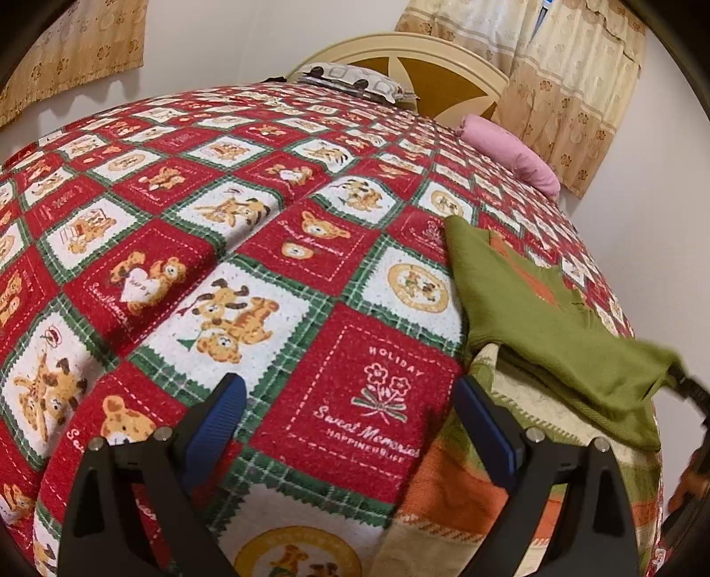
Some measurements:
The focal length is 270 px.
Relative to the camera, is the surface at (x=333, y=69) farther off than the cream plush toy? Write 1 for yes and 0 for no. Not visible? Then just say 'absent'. absent
depth of the patterned pillow
Use cm. Leave out the unit. Not visible? Then just say 'absent'. 101.8
Range to the surface at (x=169, y=108)? Use cm. Leave out the unit. 38.4
At which pixel can you see the quilt, and how far away, in cm? Not visible? Then just say 'absent'. (x=266, y=249), 17.7 cm
Give a pixel on the pink pillow, and its distance along the optical axis in cm. Not visible? Then just say 'absent'. (x=510, y=156), 88.2 cm
